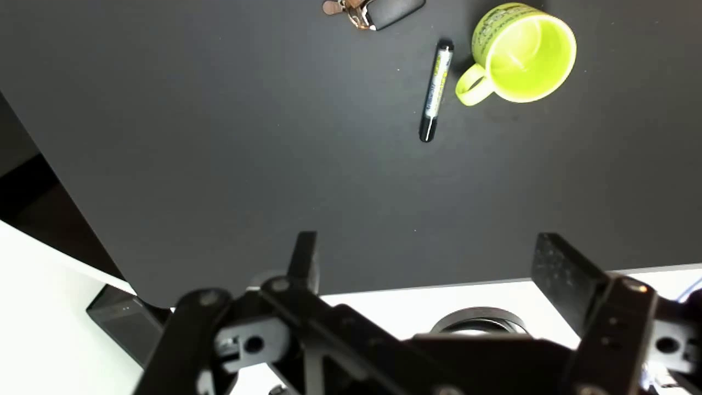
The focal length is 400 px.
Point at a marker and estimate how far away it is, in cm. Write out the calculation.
Position in the image: (445, 48)
Endpoints: (425, 141), (447, 40)
Apparent span = sqrt((447 - 425)^2 + (141 - 40)^2) = 103 px
Physical span ≈ 13.0 cm
Distance = focal length * physical span / apparent span = 400 * 13.0 / 103 = 50.5 cm
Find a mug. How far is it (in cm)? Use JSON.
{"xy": [522, 44], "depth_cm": 48.0}
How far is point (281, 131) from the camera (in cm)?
57.3
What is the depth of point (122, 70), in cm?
53.7
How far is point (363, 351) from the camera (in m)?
0.08
